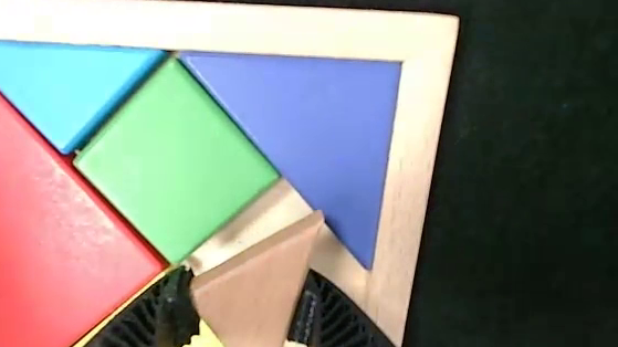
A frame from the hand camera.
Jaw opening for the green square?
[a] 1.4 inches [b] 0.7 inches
[a]
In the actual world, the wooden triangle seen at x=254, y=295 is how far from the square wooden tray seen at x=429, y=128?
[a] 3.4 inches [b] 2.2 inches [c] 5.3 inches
[b]
